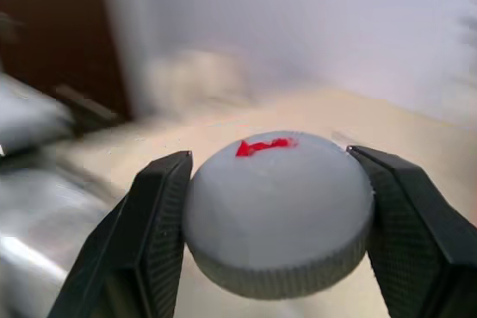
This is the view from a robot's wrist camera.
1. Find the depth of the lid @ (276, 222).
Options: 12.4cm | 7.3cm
7.3cm
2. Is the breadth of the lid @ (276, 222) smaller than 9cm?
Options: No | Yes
Yes
